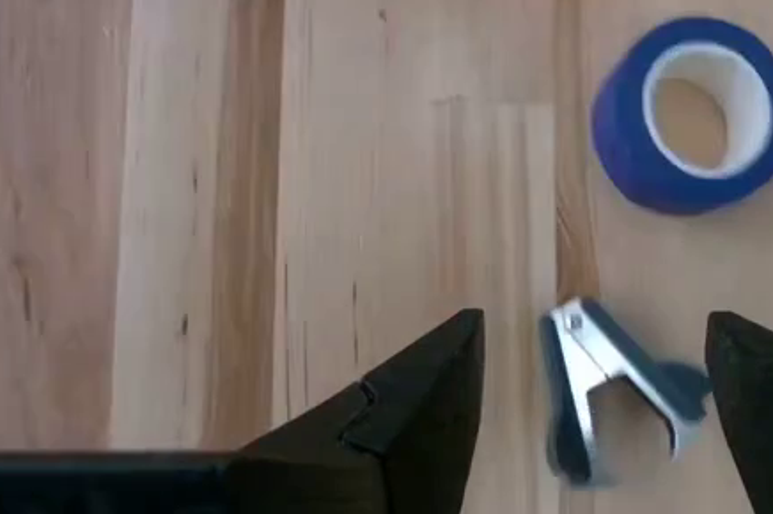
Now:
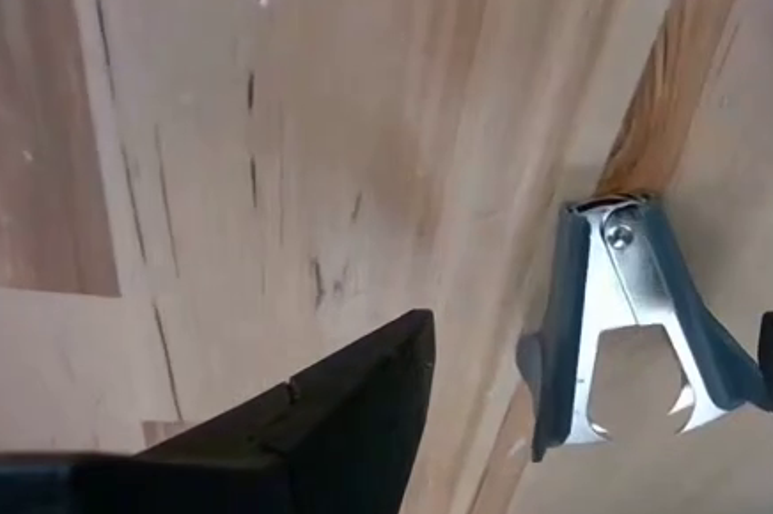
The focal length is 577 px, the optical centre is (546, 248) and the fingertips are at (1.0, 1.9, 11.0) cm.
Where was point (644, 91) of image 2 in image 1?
[561, 245]
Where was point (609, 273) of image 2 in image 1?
[578, 350]
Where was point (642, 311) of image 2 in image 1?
[608, 368]
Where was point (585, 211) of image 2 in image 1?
[549, 313]
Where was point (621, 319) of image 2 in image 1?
[597, 380]
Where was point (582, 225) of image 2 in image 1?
[549, 322]
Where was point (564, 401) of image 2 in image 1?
[576, 444]
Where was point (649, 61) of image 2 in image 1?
[557, 229]
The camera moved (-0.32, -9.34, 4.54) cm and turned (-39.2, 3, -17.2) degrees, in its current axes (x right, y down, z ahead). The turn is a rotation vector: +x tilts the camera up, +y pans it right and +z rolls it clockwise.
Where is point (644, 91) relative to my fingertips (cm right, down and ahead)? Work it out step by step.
Match in image 1: (561, 245)
Lens distortion: small
Without the rotation = (561, 245) rotated by (39.2, -3, 17.2) degrees = (603, -218)
Parallax in y = -218 − 91 = -309 px
Pixels from centre = -218 − 248 = -466 px
Depth = (focal length × move down − pixels from centre × move ahead) ÷ parallax = (577 × (-9.34) − (-466) × 4.54) ÷ (-309) = (-5389.18 − (-2115.64)) ÷ (-309) = -3273.54 ÷ (-309) = 10.6 cm
Right of the camera = (x − centre x) × depth ÷ focal length = (644 − 546) × 10.6 ÷ 577 = 1.8 cm
Down from the camera = (y − centre y) × depth ÷ focal length = (91 − 248) × 10.6 ÷ 577 = -2.9 cm
Offset = (right, down, depth) − fingertips = (1.8, -2.9, 10.6) − (1.0, 1.9, 11.0) = (0.8, -4.8, -0.4) cm
Between the fingers? no
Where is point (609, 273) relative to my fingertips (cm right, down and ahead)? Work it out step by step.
Match in image 1: (578, 350)
Lens distortion: small
Without the rotation = (578, 350) rotated by (39.2, -3, 17.2) degrees = (580, -66)
Parallax in y = -66 − 273 = -339 px
Pixels from centre = -66 − 248 = -314 px
Depth = (focal length × move down − pixels from centre × move ahead) ÷ parallax = (577 × (-9.34) − (-314) × 4.54) ÷ (-339) = (-5389.18 − (-1425.56)) ÷ (-339) = -3963.62 ÷ (-339) = 11.7 cm
Right of the camera = (x − centre x) × depth ÷ focal length = (609 − 546) × 11.7 ÷ 577 = 1.3 cm
Down from the camera = (y − centre y) × depth ÷ focal length = (273 − 248) × 11.7 ÷ 577 = 0.5 cm
Offset = (right, down, depth) − fingertips = (1.3, 0.5, 11.7) − (1.0, 1.9, 11.0) = (0.3, -1.4, 0.7) cm
Between the fingers? maybe
